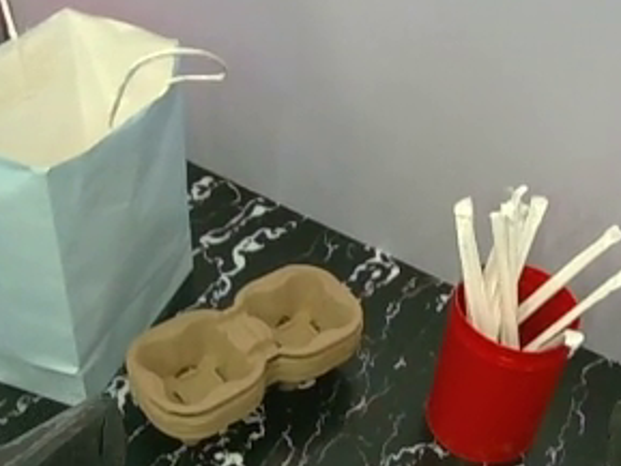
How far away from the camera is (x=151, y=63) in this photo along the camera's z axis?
0.71 m

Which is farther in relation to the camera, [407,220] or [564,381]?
[407,220]

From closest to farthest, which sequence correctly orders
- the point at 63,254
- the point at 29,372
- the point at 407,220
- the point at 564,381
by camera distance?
the point at 63,254 → the point at 29,372 → the point at 564,381 → the point at 407,220

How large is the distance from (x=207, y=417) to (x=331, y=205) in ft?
1.13

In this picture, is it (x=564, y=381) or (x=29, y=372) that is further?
(x=564, y=381)

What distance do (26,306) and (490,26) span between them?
1.475 feet

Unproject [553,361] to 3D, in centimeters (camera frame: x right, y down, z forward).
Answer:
(19.6, 10.4, 66.3)

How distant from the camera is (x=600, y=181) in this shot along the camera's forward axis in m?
0.74

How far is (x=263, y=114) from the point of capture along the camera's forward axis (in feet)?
3.08

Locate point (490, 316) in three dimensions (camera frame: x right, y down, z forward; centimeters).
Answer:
(15.2, 7.1, 69.9)

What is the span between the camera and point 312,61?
858 millimetres

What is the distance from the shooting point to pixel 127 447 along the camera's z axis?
2.427 ft

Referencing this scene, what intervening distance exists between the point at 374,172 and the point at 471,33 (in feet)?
0.67

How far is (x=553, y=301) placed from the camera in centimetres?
71.0

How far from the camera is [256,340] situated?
2.425 ft

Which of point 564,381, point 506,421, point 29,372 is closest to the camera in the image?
point 506,421

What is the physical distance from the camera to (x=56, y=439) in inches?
4.78

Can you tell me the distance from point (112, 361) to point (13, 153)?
0.667ft

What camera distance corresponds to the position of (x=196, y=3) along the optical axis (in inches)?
35.59

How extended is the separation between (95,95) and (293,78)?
0.21m

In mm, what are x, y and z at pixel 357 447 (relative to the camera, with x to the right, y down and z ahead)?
(43, 195, 750)

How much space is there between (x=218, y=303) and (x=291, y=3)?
306mm

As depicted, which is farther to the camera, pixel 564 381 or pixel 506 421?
pixel 564 381
